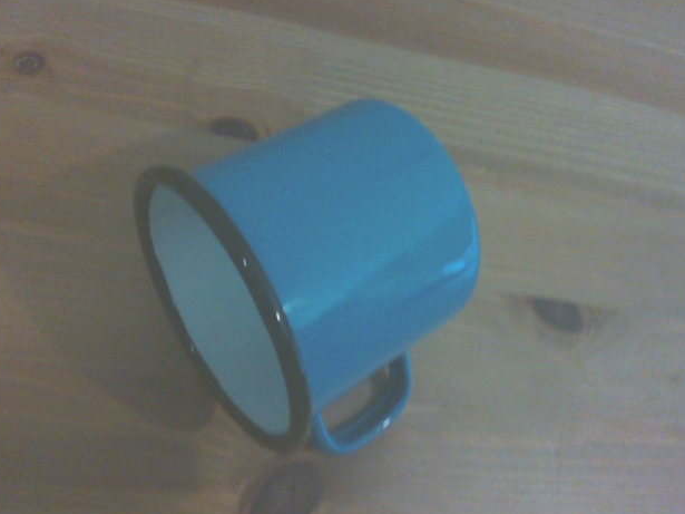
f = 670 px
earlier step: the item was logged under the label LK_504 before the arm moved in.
**Question:** What distance is there between the point at <569, 443> and the thin loop handle near <367, 409> (cm)? Number only.
**Answer:** 9.0

**Question:** In three-dimensional space, how far apart are the point at <430, 429> and the point at <451, 187> (cm)? Number only.
**Answer:** 11.0

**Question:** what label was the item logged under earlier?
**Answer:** LK_504

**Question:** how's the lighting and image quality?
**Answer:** dim, hazy and a bit grainy

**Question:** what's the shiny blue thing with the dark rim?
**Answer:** it's a blue mug, probably enamel, with a pale inside.

**Question:** The thin loop handle near <367, 409> or the point at <247, 242>: which one is nearer the camera?
**Answer:** point at <247, 242>

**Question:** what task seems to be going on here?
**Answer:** no task is clearly under way, but the robot may be about to pick up or stand up the mug lying on its side.

